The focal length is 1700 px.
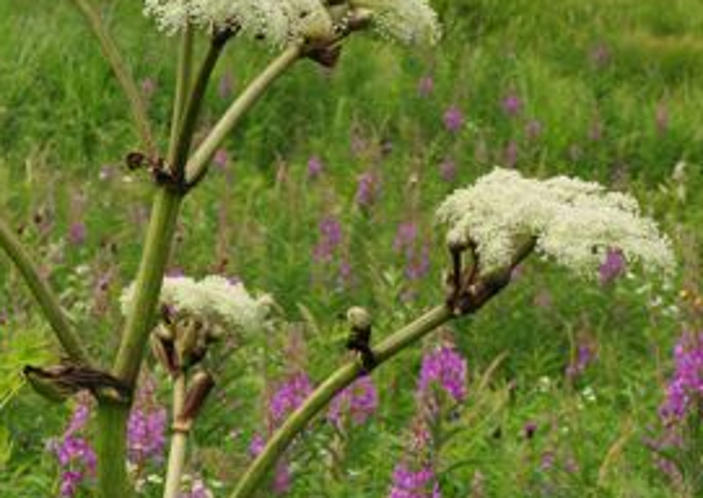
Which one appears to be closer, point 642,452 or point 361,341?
point 361,341

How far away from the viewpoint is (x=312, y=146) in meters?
9.01

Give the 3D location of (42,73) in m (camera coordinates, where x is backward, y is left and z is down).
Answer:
(-9.59, 1.75, -0.99)

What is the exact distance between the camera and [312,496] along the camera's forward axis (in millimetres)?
4223

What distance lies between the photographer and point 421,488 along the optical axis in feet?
12.3

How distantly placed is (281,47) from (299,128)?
7.26m

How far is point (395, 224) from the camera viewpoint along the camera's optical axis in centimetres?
767

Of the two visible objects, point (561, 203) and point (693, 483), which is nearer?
point (561, 203)

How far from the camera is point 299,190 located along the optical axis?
766 cm

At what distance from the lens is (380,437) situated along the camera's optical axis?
4.60m

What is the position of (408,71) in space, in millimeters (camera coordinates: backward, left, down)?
(-10231, -338, -1060)

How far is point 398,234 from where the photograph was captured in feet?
23.1

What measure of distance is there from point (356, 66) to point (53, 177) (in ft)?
12.4

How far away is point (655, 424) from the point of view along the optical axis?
499 cm

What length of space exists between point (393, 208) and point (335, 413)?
3652 millimetres

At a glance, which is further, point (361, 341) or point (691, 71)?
point (691, 71)

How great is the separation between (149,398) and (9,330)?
2.55 feet

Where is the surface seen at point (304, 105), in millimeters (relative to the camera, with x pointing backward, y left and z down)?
(-9903, 273, -835)

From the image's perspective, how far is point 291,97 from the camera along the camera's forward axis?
10019 millimetres

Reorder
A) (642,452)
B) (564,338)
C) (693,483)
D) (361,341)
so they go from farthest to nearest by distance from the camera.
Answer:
(564,338), (642,452), (693,483), (361,341)

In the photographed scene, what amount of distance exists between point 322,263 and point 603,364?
114cm

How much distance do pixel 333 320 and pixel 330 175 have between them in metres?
2.34

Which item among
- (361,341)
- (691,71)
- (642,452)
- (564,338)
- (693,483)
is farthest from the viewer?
(691,71)
